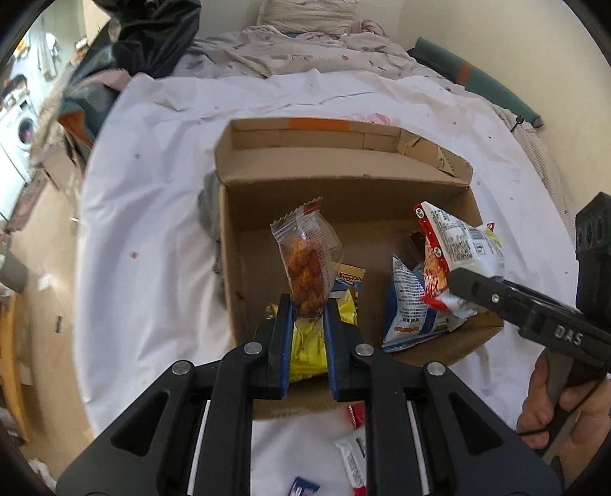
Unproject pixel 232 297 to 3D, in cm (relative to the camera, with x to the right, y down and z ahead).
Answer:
(-5.0, 3.6, 15.1)

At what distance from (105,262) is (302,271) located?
290 millimetres

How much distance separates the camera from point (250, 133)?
30.5 cm

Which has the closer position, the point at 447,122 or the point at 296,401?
the point at 296,401

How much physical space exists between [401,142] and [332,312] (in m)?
0.364

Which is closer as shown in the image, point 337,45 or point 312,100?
point 312,100

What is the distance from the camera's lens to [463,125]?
1.703 feet

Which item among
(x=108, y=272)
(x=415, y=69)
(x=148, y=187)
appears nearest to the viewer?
(x=108, y=272)

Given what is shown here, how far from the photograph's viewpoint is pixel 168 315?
0.763ft

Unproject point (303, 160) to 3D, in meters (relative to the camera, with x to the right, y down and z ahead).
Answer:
(-0.003, -0.087, 0.233)

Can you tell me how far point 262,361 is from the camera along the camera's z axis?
0.074m

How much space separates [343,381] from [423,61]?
4.810 feet

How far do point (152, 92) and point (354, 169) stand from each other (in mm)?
437

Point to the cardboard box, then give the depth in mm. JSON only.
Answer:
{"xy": [344, 198], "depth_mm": 230}

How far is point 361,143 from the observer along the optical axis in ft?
1.159

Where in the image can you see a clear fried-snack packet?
(307, 252)

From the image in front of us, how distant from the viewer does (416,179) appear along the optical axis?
21.0 centimetres

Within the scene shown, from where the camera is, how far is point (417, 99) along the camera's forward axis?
553mm

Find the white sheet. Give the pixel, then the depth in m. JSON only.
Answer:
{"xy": [153, 229], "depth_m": 0.276}

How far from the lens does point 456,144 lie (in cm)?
49.0
